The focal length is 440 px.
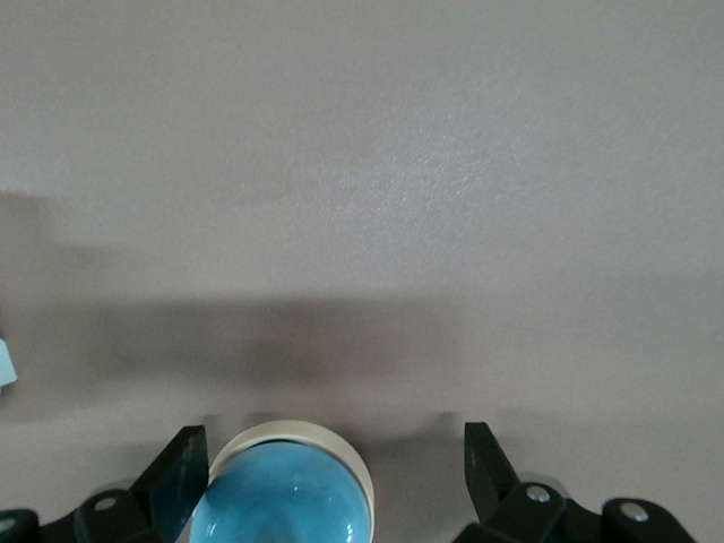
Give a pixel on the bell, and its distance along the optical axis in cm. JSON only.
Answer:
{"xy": [289, 498], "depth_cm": 13.2}

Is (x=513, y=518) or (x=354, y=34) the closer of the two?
(x=513, y=518)

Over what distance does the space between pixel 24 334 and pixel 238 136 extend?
0.348 ft

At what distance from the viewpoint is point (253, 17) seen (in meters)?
0.153

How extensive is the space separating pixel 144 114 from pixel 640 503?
0.186 m

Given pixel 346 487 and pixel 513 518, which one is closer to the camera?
pixel 513 518

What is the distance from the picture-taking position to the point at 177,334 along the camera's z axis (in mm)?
158

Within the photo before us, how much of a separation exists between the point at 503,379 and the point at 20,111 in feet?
0.651

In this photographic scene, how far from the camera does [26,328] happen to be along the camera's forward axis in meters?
0.158

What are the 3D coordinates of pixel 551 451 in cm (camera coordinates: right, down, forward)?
(7.0, 6.7, 16.3)

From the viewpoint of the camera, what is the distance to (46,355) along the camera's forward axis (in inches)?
6.23

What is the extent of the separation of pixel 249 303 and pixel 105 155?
0.074 m

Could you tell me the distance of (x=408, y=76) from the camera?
0.155m

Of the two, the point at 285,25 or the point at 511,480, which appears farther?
the point at 285,25

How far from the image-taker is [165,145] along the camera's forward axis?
155 mm

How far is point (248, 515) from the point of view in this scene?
130mm

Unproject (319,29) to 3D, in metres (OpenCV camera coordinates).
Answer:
(-0.016, -0.086, 0.154)

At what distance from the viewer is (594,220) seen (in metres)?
0.159
